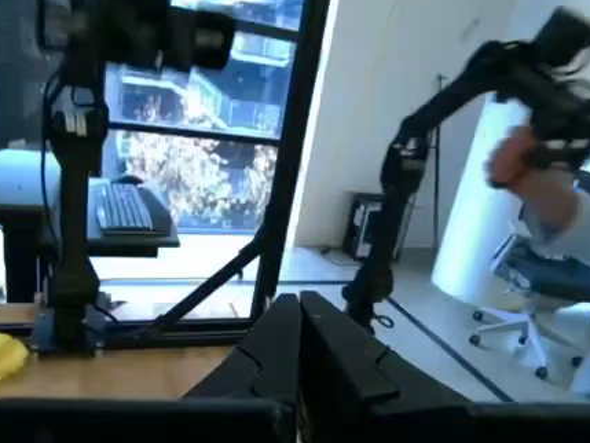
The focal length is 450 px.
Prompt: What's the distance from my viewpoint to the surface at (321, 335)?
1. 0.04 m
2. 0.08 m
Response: 2

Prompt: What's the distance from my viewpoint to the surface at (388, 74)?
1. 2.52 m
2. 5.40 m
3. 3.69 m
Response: 3

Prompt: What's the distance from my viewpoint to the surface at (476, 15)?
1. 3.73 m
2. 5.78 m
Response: 1

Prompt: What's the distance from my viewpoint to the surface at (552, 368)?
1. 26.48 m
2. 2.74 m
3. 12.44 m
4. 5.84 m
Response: 2

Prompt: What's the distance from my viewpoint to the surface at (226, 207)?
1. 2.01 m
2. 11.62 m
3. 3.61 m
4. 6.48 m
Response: 3

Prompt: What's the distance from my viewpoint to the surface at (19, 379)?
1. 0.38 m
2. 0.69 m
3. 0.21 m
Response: 2

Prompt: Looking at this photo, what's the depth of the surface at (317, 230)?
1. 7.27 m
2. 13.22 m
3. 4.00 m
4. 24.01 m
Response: 3

